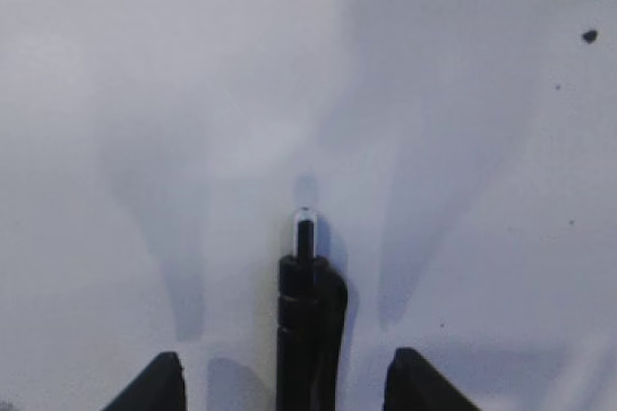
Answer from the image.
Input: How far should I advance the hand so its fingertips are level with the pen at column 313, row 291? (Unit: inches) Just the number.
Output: 0.3
